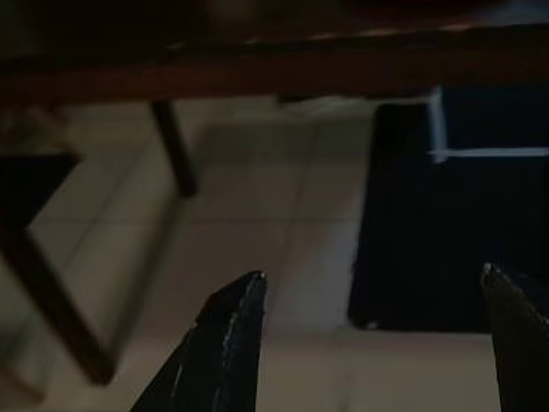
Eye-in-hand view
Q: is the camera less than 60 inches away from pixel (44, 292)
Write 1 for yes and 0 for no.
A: 1
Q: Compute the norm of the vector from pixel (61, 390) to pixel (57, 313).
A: 8.2 inches
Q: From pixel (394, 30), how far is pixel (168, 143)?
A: 35.8 inches
